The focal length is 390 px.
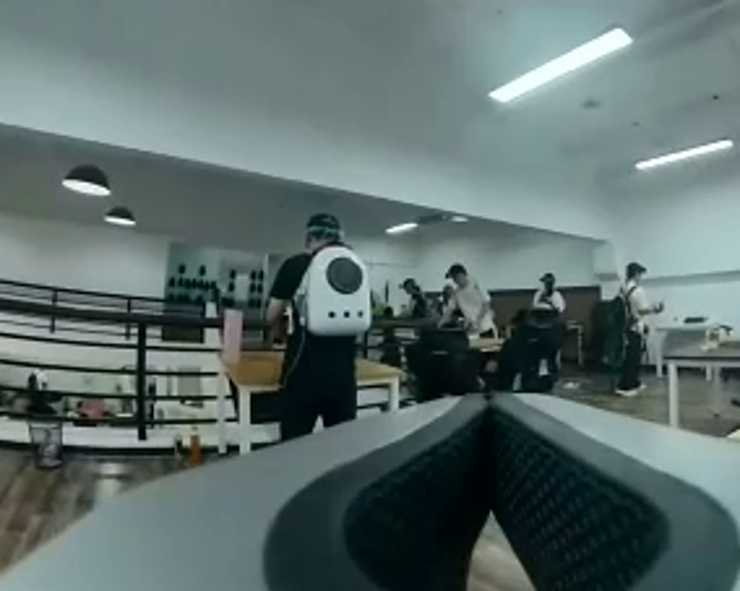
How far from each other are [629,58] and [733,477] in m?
3.985

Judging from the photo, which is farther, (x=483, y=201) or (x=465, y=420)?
(x=483, y=201)

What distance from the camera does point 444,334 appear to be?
8.516ft

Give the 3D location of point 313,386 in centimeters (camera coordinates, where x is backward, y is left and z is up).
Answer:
(-187.0, 25.9, -41.7)

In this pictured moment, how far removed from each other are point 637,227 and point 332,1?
5.152 meters

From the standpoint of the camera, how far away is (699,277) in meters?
4.216

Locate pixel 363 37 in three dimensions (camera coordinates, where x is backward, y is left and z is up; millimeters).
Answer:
(-3237, 171, 2399)

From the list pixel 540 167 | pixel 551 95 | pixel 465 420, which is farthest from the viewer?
pixel 540 167

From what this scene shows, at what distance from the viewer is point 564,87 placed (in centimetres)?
333.5

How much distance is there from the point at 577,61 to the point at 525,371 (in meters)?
2.616

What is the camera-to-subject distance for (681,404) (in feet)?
10.819

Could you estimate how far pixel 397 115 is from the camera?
3625 millimetres

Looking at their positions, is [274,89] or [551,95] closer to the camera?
[274,89]

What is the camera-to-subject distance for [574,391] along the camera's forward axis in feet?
14.755

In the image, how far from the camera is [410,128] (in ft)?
12.113

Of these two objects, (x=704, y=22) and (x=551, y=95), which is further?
(x=551, y=95)

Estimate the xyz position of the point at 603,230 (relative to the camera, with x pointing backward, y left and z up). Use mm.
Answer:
(-5182, -3506, 893)

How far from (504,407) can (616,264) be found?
6401mm

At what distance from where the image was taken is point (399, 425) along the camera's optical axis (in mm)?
99

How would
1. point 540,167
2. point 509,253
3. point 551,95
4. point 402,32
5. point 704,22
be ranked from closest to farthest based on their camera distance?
point 704,22, point 402,32, point 551,95, point 540,167, point 509,253

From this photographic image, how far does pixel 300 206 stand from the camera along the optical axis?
5536mm

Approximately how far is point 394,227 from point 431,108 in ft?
7.964

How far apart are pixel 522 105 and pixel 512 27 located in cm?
121.8
